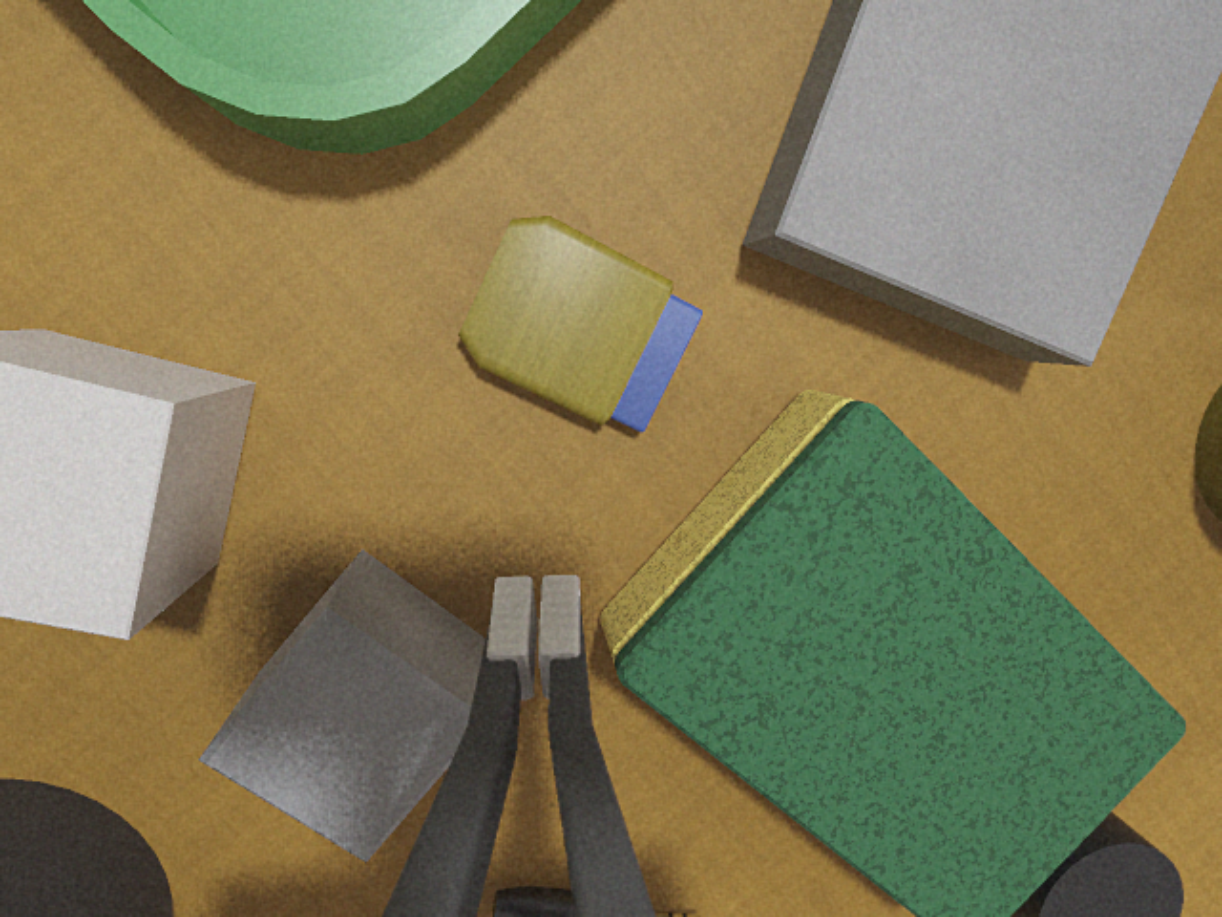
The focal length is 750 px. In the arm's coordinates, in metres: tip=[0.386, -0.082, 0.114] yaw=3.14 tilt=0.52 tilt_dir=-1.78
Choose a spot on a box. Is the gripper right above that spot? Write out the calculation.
Box: at (990, 159)
Going straight down, the gripper lands at: (531, 532)
Error right in the picture ~ 0.085 m
Error up in the picture ~ 0.071 m
Picture right, in the arm's axes = (cos(yaw), sin(yaw)) = (cos(3.14), sin(3.14)) = (-1.000, 0.002)
Picture up, in the arm's axes = (-sin(yaw), cos(yaw)) = (-0.002, -1.000)
Move = error right * picture right + error up * picture up = 0.085 * (-1.000, 0.002) + 0.071 * (-0.002, -1.000) = (-0.085, -0.071) m
New position = tip + move = (0.386, -0.082) + (-0.085, -0.071) = (0.301, -0.153) m
Distance to move = sqrt((-0.085)**2 + (-0.071)**2) = 0.111 m
Lined up (within 0.02 m)? 0.111 >= 0.02, so no
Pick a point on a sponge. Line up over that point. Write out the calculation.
Sponge: at (886, 665)
Going straight down, the gripper lands at: (531, 532)
Error right in the picture ~ 0.066 m
Error up in the picture ~ -0.022 m
Picture right, in the arm's axes = (cos(yaw), sin(yaw)) = (cos(3.14), sin(3.14)) = (-1.000, 0.002)
Picture up, in the arm's axes = (-sin(yaw), cos(yaw)) = (-0.002, -1.000)
Move = error right * picture right + error up * picture up = 0.066 * (-1.000, 0.002) + (-0.022) * (-0.002, -1.000) = (-0.066, 0.022) m
New position = tip + move = (0.386, -0.082) + (-0.066, 0.022) = (0.320, -0.060) m
Distance to move = sqrt((-0.066)**2 + 0.022**2) = 0.070 m
Lined up already (within 0.02 m)? 0.070 >= 0.02, so no
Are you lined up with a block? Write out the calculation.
Block: at (109, 480)
Going straight down, the gripper lands at: (531, 532)
Error right in the picture ~ -0.061 m
Error up in the picture ~ 0.023 m
Picture right, in the arm's axes = (cos(yaw), sin(yaw)) = (cos(3.14), sin(3.14)) = (-1.000, 0.002)
Picture up, in the arm's axes = (-sin(yaw), cos(yaw)) = (-0.002, -1.000)
Move = error right * picture right + error up * picture up = -0.061 * (-1.000, 0.002) + 0.023 * (-0.002, -1.000) = (0.061, -0.023) m
New position = tip + move = (0.386, -0.082) + (0.061, -0.023) = (0.447, -0.105) m
Distance to move = sqrt(0.061**2 + (-0.023)**2) = 0.065 m
Lined up (within 0.02 m)? 0.065 >= 0.02, so no
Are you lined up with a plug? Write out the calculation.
Plug: at (577, 323)
Going straight down, the gripper lands at: (531, 532)
Error right in the picture ~ 0.010 m
Error up in the picture ~ 0.043 m
Picture right, in the arm's axes = (cos(yaw), sin(yaw)) = (cos(3.14), sin(3.14)) = (-1.000, 0.002)
Picture up, in the arm's axes = (-sin(yaw), cos(yaw)) = (-0.002, -1.000)
Move = error right * picture right + error up * picture up = 0.010 * (-1.000, 0.002) + 0.043 * (-0.002, -1.000) = (-0.010, -0.043) m
New position = tip + move = (0.386, -0.082) + (-0.010, -0.043) = (0.376, -0.125) m
Distance to move = sqrt((-0.010)**2 + (-0.043)**2) = 0.044 m
Lined up (within 0.02 m)? 0.044 >= 0.02, so no
